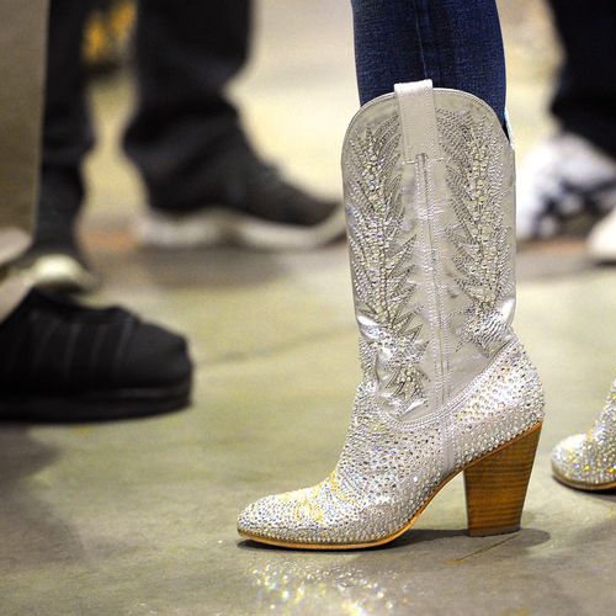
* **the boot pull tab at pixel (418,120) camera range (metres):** 1.52
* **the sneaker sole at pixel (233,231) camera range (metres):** 2.71
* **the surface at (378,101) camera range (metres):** 1.52
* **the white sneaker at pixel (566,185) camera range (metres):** 2.63
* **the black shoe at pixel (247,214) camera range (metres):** 2.69
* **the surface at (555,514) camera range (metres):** 1.63
